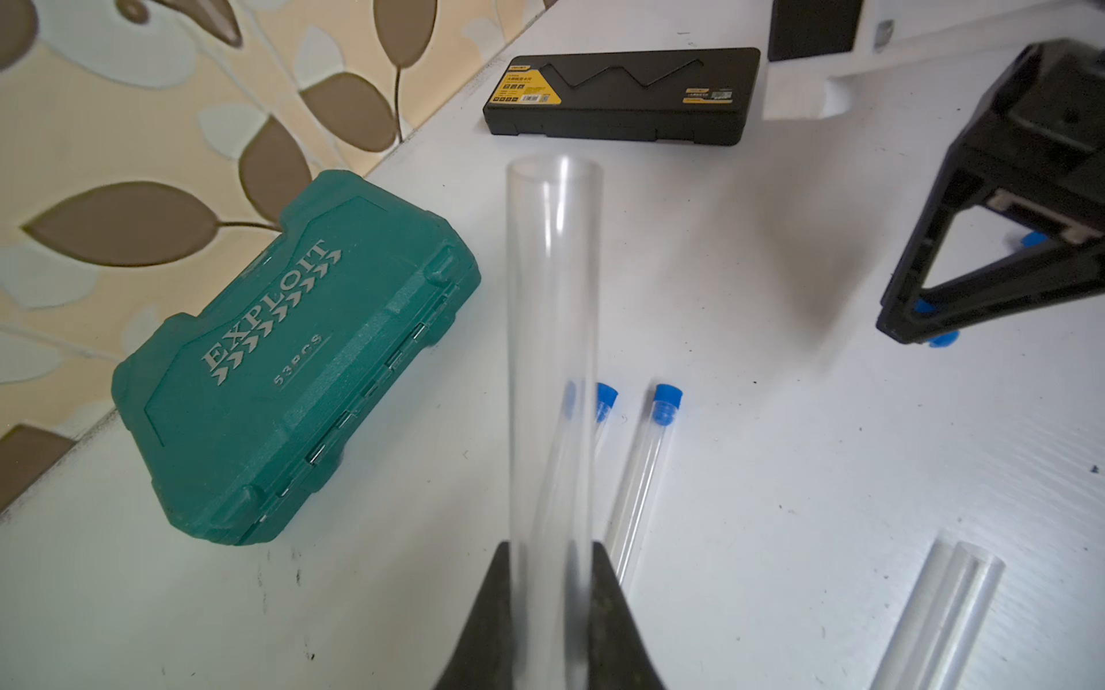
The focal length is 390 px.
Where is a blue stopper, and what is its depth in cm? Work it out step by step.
Location: (669, 396)
Edges: (660, 425), (670, 385)
Apparent size = √((670 - 660)² + (425 - 385)²) = 41 px
Physical size ≈ 2.3 cm
Distance = focal length × physical size / apparent size = 390 × 2.3 / 41 = 21.9 cm
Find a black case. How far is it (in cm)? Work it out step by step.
Location: (654, 94)
Edges: (490, 96), (750, 96)
Apparent size = 750 - 490 = 260 px
Physical size ≈ 23.6 cm
Distance = focal length × physical size / apparent size = 390 × 23.6 / 260 = 35.4 cm
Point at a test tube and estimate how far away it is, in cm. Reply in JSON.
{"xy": [550, 640], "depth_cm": 7.3}
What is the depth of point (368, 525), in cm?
24.6
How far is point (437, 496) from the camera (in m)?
0.244
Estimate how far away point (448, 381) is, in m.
0.280
